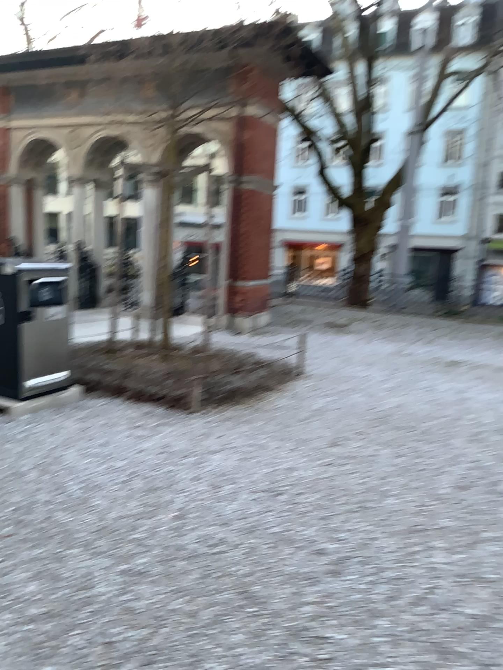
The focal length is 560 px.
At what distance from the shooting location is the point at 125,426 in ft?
15.8

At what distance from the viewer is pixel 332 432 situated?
4.92 metres

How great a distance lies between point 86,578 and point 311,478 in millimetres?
1764

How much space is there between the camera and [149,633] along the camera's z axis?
7.38ft

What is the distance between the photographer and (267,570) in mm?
2715

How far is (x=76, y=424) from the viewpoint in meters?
4.78

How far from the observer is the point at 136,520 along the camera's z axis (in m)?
3.14

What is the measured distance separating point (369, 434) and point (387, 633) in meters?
2.64

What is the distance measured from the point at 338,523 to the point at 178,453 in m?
1.50

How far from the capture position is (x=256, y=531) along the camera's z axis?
310cm

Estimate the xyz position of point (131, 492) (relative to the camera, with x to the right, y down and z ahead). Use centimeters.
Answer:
(-76, 104, 351)

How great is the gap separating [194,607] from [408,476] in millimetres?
2107

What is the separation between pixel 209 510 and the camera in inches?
131

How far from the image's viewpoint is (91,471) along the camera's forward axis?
3.80m

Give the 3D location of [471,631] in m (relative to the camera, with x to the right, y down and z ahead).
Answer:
(0.93, 1.28, 2.34)

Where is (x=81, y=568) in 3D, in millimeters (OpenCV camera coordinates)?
(-812, 1153, 2662)
